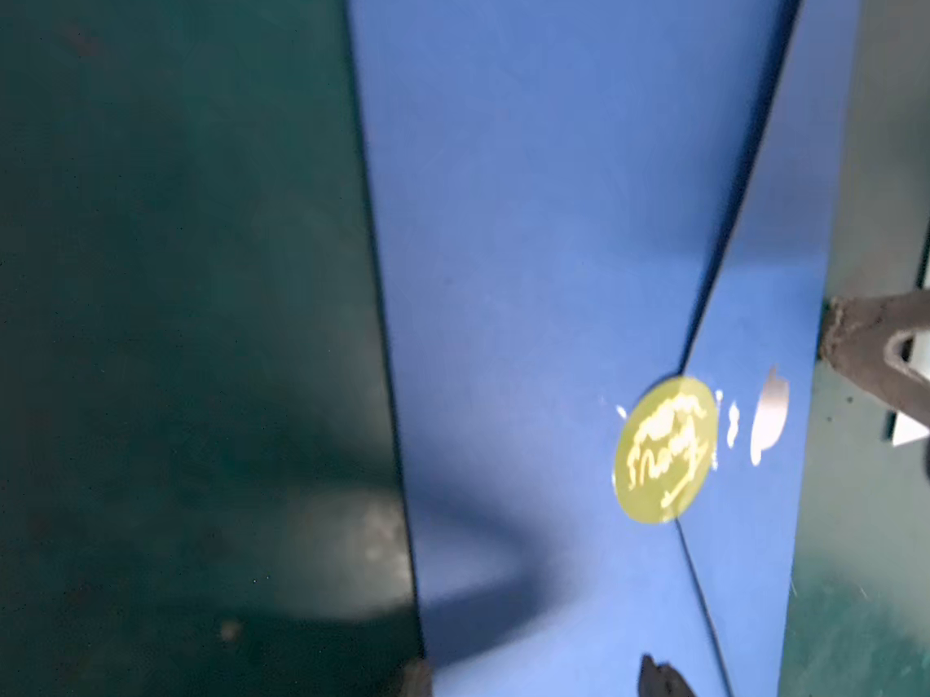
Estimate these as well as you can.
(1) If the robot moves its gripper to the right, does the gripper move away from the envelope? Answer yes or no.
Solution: No
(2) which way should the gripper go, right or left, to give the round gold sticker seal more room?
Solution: Left
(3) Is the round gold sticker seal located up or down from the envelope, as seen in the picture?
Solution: Down
